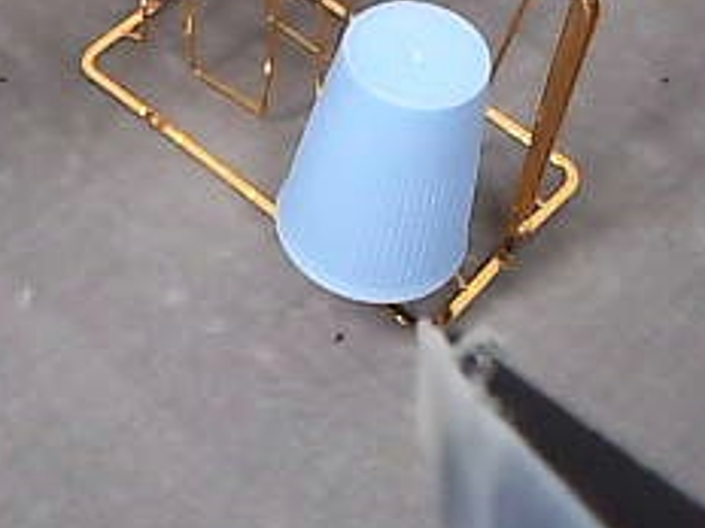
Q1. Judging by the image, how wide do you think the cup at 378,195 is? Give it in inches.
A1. I'd estimate 2.7 inches.

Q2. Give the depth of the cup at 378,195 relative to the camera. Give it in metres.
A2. Roughly 0.518 metres.

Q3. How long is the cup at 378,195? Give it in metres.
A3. Looks like 0.124 metres.

